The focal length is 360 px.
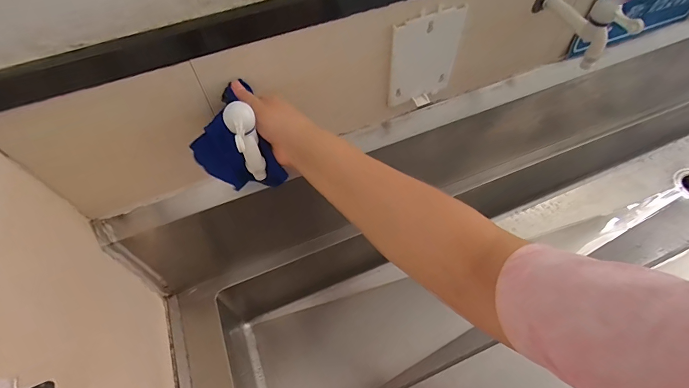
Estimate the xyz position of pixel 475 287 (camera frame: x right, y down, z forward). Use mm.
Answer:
(113, 81, 311)

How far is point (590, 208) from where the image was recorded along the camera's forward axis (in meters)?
1.039

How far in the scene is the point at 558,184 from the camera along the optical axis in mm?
1175

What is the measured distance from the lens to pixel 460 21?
51.5cm

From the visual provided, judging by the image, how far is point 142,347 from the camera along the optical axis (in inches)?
22.75

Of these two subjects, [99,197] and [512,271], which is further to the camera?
[99,197]

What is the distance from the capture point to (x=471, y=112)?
2.285 ft

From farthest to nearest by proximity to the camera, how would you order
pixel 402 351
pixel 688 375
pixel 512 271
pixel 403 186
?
pixel 402 351
pixel 403 186
pixel 512 271
pixel 688 375

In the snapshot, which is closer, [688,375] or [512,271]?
[688,375]

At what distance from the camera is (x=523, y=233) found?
1030 mm

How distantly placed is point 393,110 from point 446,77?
0.102m

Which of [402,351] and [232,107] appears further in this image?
[402,351]

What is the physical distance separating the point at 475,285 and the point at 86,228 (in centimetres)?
53.0

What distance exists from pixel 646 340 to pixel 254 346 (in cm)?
79.3

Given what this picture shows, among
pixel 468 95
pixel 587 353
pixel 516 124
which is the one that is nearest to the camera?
pixel 587 353

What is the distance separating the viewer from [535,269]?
10.91 inches

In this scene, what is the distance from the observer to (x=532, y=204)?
3.431ft

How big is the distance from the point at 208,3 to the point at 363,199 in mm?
273

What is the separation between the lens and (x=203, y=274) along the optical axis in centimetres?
76.5

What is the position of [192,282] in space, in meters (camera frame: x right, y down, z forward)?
(-0.314, 0.182, 0.747)

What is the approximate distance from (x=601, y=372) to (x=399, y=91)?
18.11 inches

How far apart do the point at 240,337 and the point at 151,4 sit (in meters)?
0.707

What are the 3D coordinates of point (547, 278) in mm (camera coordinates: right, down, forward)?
(149, 62, 267)
